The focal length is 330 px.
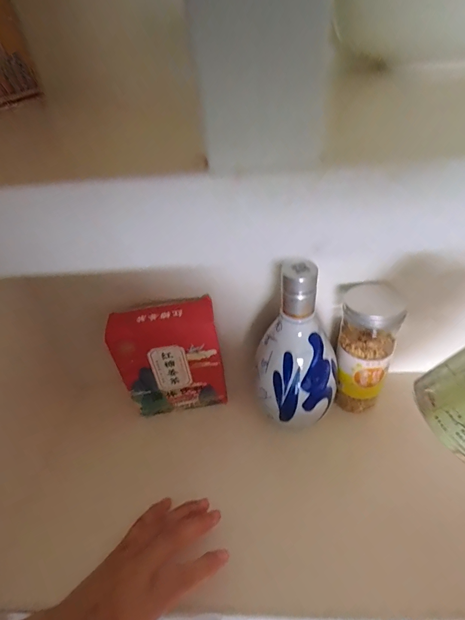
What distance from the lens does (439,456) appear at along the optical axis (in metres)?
0.452

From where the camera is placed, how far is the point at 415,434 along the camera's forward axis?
0.466 m

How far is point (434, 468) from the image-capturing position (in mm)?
450

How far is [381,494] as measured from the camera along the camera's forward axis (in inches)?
18.25

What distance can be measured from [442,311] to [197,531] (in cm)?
33.6

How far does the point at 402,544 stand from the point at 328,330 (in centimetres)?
31.2

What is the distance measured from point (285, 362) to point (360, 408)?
0.140 meters

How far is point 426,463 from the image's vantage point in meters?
0.455

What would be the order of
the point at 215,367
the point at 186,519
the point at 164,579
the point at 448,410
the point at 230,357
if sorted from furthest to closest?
1. the point at 230,357
2. the point at 215,367
3. the point at 186,519
4. the point at 164,579
5. the point at 448,410

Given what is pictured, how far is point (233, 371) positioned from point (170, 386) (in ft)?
0.303

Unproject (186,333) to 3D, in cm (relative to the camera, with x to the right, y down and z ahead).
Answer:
(-4.7, 2.4, 34.2)

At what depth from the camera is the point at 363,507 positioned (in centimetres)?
46.5

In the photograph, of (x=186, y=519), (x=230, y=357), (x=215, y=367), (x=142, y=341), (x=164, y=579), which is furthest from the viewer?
(x=230, y=357)

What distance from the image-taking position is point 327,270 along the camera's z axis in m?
0.346

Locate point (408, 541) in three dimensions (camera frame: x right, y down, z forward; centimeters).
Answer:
(23.2, 30.6, 43.5)

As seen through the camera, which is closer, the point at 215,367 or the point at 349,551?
the point at 215,367

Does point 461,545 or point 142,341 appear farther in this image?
point 461,545

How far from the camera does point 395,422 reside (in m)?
0.475

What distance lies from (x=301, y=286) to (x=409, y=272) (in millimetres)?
142

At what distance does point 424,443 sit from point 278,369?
296mm

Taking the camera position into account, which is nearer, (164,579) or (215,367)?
(164,579)

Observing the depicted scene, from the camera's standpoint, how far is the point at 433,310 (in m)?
0.368

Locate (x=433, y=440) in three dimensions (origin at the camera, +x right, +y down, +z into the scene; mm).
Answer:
(280, 182, 459)
